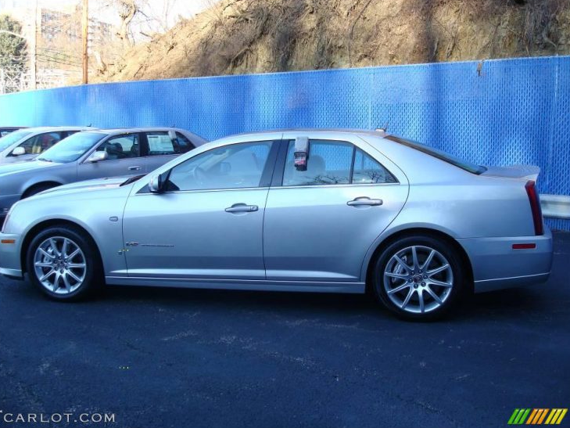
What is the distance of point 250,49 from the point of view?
20415 millimetres

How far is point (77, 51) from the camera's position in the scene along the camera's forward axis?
191ft

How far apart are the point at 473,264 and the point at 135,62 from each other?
922 inches

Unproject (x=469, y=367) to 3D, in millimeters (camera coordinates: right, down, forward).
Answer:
(1243, 1032, 4534)

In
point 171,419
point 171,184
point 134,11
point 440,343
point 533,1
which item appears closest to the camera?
point 171,419

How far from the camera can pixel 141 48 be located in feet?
90.3

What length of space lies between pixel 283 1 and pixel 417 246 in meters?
16.2

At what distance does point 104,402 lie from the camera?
400 centimetres

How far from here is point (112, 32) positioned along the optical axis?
39933mm

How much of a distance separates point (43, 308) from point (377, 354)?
9.97 ft

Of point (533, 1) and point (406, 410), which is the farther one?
point (533, 1)

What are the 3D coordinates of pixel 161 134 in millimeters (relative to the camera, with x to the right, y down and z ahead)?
(-2012, -1299, 10873)

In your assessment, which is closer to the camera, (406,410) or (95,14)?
(406,410)

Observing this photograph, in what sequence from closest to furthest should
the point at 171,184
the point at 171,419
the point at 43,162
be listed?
the point at 171,419
the point at 171,184
the point at 43,162

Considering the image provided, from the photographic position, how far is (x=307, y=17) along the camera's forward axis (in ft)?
62.3

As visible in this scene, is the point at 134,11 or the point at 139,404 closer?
the point at 139,404

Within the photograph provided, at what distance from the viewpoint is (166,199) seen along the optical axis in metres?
5.84

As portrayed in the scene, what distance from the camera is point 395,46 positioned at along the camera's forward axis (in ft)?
54.2

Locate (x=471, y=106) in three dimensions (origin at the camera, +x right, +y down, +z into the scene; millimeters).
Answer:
(2971, -1723, 10727)

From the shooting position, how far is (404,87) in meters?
11.6

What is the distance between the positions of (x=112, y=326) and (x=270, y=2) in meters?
16.9

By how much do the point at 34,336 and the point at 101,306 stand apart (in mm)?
891

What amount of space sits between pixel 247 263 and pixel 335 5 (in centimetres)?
1429
